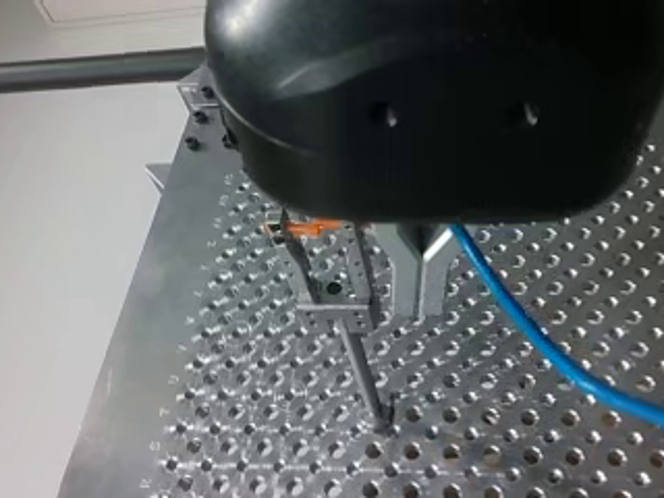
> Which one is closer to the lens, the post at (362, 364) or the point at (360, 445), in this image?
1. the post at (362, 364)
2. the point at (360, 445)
1.
